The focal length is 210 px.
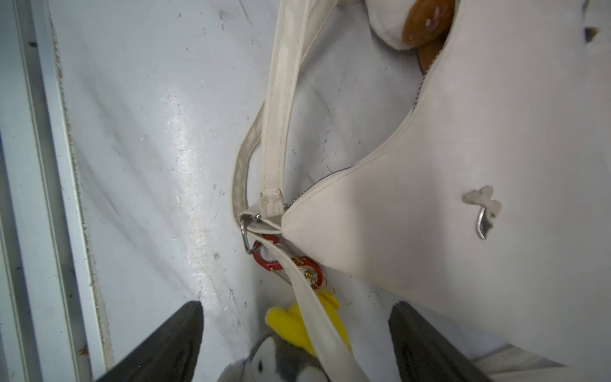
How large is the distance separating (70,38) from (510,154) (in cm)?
27.4

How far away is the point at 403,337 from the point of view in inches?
3.45

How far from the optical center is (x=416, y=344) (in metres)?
0.078

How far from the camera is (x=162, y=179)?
0.143m

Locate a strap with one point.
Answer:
(317, 307)

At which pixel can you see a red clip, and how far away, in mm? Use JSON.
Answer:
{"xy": [264, 258], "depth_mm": 148}

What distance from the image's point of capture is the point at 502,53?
0.358ft

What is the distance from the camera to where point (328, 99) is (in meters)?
0.153

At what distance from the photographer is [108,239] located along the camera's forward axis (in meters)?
0.141

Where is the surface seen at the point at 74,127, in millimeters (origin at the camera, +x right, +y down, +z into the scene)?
(-146, -39, 140)

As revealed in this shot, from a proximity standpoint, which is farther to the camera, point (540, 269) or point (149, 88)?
point (149, 88)

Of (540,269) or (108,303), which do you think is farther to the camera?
(108,303)

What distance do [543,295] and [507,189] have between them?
0.194 feet

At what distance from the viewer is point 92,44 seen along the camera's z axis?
14.0cm

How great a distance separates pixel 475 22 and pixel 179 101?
0.573 ft

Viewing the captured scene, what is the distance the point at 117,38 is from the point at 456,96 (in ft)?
0.686

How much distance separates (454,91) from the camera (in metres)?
0.110

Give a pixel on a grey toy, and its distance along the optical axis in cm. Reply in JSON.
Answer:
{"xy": [280, 363], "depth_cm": 10.0}

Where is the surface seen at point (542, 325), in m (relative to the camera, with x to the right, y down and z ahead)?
(0.136, 0.069, 0.118)
